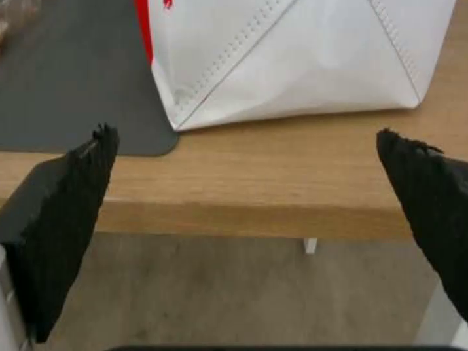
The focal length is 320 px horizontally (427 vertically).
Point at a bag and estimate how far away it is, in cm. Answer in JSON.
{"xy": [301, 13], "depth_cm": 20.4}
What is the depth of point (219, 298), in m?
0.968
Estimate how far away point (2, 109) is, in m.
0.266
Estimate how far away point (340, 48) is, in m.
0.217
